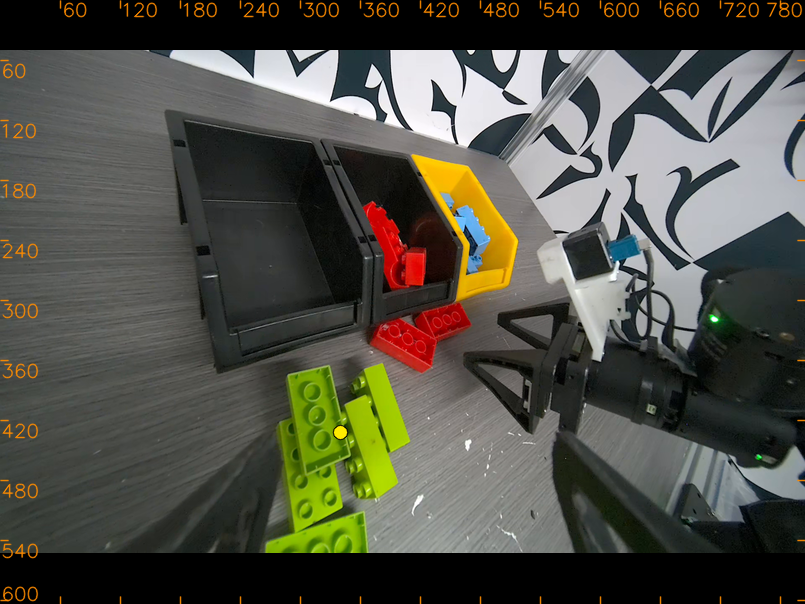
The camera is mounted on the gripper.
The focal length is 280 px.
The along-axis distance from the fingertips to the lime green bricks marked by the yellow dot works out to 7.9 cm.
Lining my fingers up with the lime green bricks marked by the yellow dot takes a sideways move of 5.1 cm to the left.
